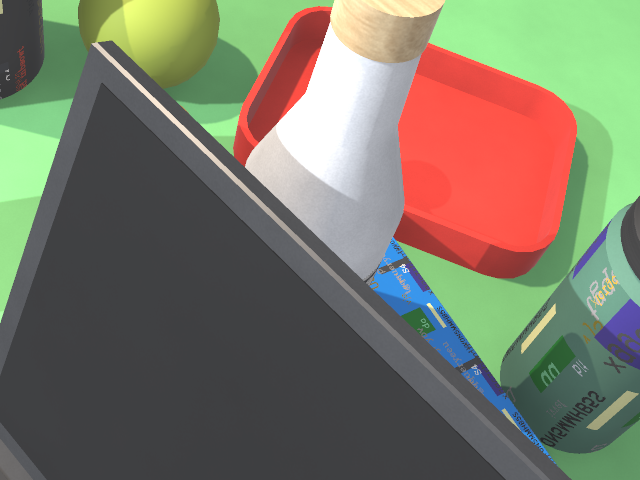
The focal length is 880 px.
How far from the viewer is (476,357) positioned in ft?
1.332

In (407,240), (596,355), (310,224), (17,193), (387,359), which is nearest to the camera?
(387,359)

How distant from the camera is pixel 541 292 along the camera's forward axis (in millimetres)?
490

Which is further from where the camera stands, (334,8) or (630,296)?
(630,296)

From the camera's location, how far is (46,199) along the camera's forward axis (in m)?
0.303

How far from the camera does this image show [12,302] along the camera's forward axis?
33.4 cm

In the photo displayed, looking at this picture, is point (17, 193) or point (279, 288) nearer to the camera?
point (279, 288)

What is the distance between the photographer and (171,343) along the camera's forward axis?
0.283 m

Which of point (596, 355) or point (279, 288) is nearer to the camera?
point (279, 288)

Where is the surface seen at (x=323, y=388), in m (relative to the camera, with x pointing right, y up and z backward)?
(0.001, -0.042, -0.249)

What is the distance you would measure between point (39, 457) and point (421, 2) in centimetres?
23.5

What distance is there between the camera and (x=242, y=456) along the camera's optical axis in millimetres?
278

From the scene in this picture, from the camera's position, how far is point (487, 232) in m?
0.503

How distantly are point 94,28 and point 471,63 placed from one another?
0.230m

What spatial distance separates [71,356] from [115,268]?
0.050m

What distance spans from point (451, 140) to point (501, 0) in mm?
158

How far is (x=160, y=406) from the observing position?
0.296 m

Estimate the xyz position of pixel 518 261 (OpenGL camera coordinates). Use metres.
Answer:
(0.108, -0.012, -0.477)

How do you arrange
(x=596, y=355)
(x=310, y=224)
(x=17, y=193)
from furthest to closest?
(x=17, y=193), (x=596, y=355), (x=310, y=224)

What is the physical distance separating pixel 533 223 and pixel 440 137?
0.255 feet

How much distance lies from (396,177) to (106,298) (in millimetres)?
107

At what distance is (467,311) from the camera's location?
472 mm

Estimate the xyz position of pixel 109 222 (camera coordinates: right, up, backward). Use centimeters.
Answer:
(-6.8, 0.6, -28.5)
